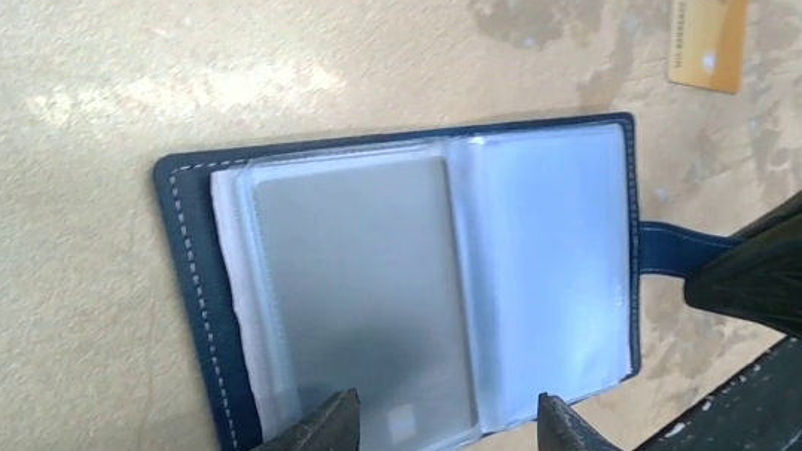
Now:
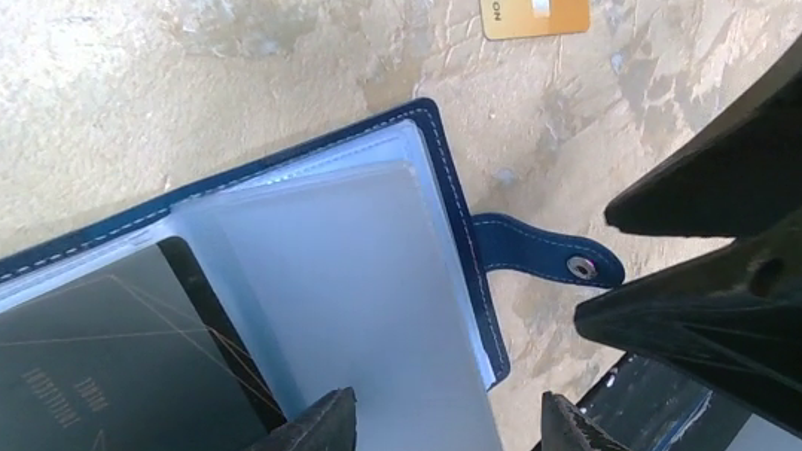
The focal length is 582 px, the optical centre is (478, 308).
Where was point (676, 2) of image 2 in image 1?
[801, 90]
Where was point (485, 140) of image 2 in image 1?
[652, 159]
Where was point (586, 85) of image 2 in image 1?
[728, 138]
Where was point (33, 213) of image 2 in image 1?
[360, 116]
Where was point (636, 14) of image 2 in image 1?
[771, 91]
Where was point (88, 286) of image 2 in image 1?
[395, 174]
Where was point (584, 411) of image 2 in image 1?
[682, 426]
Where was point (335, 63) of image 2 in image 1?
[567, 67]
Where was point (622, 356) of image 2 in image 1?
[719, 386]
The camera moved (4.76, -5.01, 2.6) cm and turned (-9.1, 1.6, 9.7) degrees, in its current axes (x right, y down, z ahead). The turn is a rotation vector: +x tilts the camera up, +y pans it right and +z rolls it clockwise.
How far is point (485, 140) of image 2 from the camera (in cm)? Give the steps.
Same point in image 1: (652, 159)
Lens distortion: small
Corrected for the turn = (652, 159) rotated by (9.1, -1.6, -9.7) degrees = (607, 29)
Parallax in x = 607 - 485 = 122 px
Pixels from centre = 607 - 478 = 129 px
Depth = (focal length · move right - pixels from centre · move ahead) / parallax = (582 · 4.76 - 129 · 2.6) / 122 = (2770.32 - 335.4) / 122 = 2434.92 / 122 = 20.0 cm
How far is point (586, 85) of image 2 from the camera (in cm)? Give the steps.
Same point in image 1: (728, 138)
Lens distortion: small
Corrected for the turn = (728, 138) rotated by (9.1, -1.6, -9.7) degrees = (683, -7)
Parallax in x = 683 - 586 = 97 px
Pixels from centre = 683 - 478 = 205 px
Depth = (focal length · move right - pixels from centre · move ahead) / parallax = (582 · 4.76 - 205 · 2.6) / 97 = (2770.32 - 533) / 97 = 2237.32 / 97 = 23.1 cm
